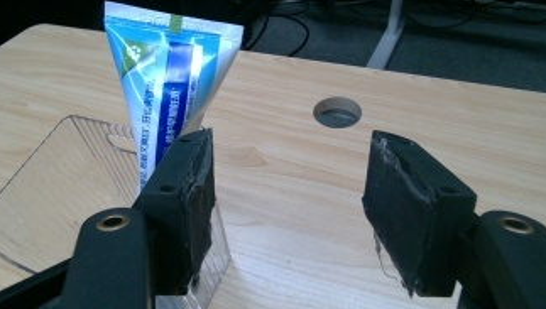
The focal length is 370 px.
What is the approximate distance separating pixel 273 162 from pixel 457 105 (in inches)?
7.76

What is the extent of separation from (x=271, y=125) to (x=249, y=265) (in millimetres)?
154

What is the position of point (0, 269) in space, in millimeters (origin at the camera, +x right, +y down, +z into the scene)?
(-224, 95, 295)

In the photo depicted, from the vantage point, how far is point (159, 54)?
0.156 meters

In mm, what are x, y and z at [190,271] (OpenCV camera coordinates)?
(-17, 24, 76)

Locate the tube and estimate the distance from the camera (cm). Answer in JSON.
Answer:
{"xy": [171, 83], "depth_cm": 15.7}

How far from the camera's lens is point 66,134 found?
0.235 metres

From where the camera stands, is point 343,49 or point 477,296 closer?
point 477,296

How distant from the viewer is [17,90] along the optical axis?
472mm

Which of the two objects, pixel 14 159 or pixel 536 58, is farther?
pixel 536 58

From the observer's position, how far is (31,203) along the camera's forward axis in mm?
223

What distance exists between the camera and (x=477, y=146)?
0.337m

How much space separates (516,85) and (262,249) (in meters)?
1.380

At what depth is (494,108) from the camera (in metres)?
0.367

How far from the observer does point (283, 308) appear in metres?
0.255

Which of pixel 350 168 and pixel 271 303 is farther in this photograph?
pixel 350 168

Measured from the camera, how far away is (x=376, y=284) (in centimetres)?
26.1

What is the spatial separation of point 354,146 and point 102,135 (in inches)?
8.68
